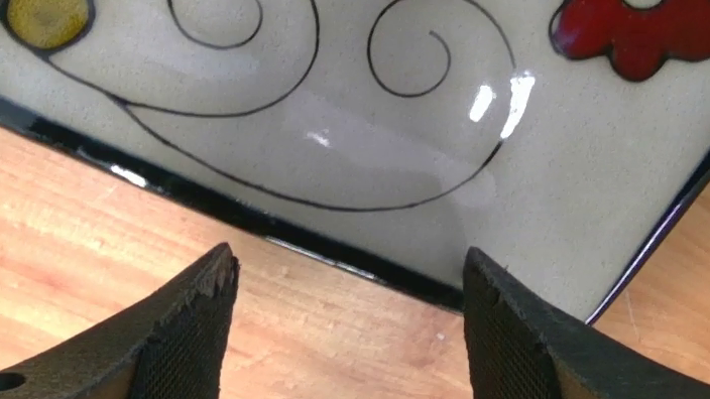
Give the along-axis distance from the fingertip plane to the square floral plate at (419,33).
A) 3.3 cm
B) 4.7 cm
A
How far must the arm move sideways so the gripper is aligned with the square floral plate in cm?
1.5 cm to the right
